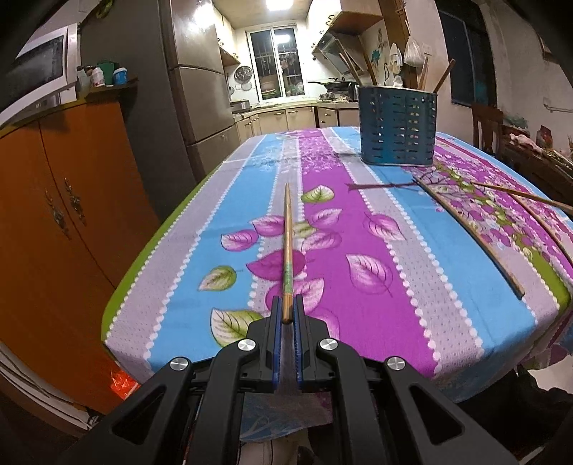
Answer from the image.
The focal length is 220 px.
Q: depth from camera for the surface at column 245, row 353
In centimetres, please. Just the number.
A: 7.3
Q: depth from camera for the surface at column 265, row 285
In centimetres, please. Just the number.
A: 17.0
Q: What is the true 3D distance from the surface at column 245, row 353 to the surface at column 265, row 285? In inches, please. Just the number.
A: 3.8
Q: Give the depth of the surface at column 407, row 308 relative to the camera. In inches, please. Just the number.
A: 5.1
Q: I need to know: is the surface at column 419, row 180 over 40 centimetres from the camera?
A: No.
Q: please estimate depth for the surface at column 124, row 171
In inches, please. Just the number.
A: 25.3
